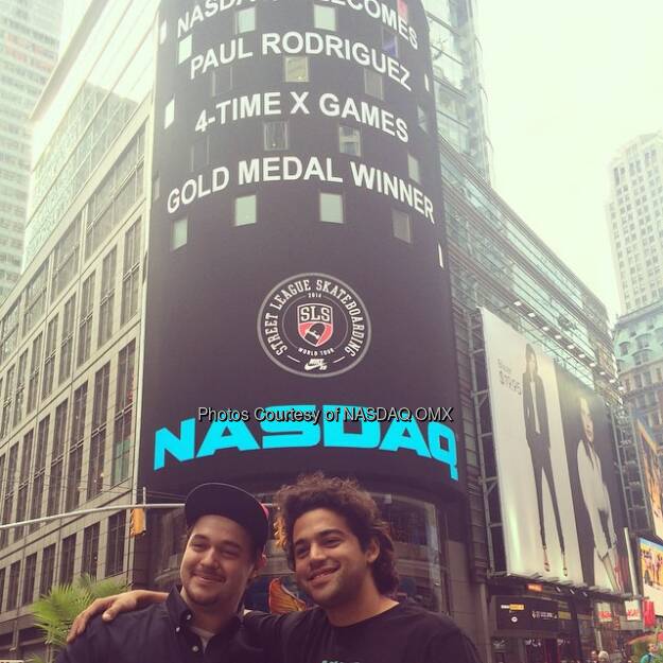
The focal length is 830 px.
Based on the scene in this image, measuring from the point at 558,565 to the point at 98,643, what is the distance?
53.6m

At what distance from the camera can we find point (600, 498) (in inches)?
2623

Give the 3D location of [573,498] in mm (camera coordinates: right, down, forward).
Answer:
(17478, 12035, 59875)

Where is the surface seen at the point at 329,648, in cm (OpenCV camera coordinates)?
(-1, 189, 495)

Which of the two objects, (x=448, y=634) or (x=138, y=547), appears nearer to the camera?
(x=448, y=634)

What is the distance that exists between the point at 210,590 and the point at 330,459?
32.1 meters

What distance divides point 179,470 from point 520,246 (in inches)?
1696

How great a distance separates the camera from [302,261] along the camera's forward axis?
131 ft

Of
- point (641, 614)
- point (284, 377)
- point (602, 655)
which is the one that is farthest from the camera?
point (641, 614)

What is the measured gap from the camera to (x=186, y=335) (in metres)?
39.8

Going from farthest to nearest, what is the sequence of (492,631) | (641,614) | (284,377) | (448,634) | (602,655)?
(641,614)
(492,631)
(284,377)
(602,655)
(448,634)

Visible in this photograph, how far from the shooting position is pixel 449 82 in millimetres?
76250

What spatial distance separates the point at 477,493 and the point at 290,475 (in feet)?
57.2

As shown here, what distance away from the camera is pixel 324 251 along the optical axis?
132 ft

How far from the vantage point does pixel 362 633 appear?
4855 millimetres

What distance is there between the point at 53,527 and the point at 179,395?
21073 millimetres

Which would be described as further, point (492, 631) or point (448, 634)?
point (492, 631)

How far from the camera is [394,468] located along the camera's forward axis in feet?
123

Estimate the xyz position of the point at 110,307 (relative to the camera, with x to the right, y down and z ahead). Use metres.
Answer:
(-14.09, -1.56, 52.91)

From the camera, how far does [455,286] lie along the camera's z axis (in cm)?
5588

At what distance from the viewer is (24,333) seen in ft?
240

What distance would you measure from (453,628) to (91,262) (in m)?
57.0

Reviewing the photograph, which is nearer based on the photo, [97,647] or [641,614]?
[97,647]
